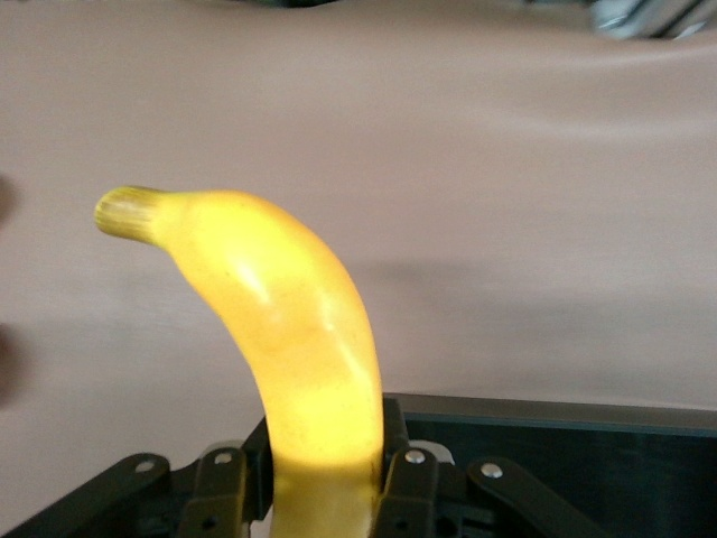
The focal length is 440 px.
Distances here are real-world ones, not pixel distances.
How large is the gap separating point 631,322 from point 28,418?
473 mm

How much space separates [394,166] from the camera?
0.349 meters

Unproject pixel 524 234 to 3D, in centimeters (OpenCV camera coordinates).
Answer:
(12.9, -3.1, 34.5)

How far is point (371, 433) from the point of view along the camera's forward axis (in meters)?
0.124

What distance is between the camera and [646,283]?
1.121ft

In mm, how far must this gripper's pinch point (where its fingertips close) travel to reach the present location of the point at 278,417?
49

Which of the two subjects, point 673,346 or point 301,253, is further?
point 673,346

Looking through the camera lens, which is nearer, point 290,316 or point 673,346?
point 290,316

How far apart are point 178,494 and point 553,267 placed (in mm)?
313

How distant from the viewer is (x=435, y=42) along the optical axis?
35.8 cm

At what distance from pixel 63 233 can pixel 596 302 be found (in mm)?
426

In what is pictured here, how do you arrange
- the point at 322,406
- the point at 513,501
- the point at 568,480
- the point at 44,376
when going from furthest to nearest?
the point at 44,376 > the point at 568,480 > the point at 322,406 > the point at 513,501

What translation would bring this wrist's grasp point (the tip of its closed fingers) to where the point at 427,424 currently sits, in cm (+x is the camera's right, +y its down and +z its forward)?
(5.0, 3.0, 10.1)

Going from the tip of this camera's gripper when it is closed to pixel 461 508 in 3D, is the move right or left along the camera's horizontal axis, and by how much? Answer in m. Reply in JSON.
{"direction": "right", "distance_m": 0.035}

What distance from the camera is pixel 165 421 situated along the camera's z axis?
330mm

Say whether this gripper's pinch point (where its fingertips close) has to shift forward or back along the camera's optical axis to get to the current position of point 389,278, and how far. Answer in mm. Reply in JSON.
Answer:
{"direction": "forward", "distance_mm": 177}

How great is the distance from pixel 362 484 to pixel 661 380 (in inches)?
12.44

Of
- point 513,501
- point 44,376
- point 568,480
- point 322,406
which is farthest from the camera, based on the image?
point 44,376

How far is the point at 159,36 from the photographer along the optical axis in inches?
14.09

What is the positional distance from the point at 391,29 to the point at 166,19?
18.8 cm

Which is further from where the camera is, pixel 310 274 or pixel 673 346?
pixel 673 346

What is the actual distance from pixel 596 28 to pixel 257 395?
40.9 centimetres

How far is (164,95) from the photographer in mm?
353

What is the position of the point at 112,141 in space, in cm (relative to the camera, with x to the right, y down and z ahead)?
(-20.3, -10.7, 35.0)

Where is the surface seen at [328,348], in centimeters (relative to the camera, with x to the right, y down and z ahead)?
(-0.9, 2.0, 11.8)

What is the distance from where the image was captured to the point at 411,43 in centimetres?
35.8

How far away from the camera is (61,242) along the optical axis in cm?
34.2
